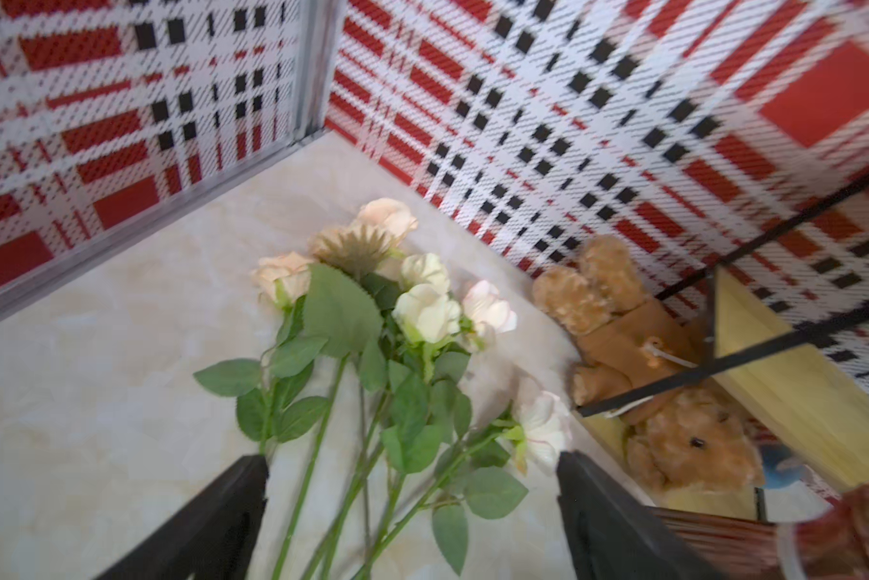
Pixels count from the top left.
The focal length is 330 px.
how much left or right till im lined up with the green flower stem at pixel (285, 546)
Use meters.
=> To line the gripper up with the green flower stem at pixel (285, 546), it needs to move 0.094 m left.
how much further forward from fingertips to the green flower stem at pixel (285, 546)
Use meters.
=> The approach depth from the fingertips to the green flower stem at pixel (285, 546) is about 0.073 m.
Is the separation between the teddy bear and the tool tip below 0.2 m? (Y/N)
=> N
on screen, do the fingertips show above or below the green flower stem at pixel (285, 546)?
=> In the photo, the fingertips are above the green flower stem at pixel (285, 546).
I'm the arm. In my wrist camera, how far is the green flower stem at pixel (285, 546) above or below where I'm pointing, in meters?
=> Aligning the fingers with the green flower stem at pixel (285, 546), as seen in the wrist camera, takes a vertical move of 0.185 m down.
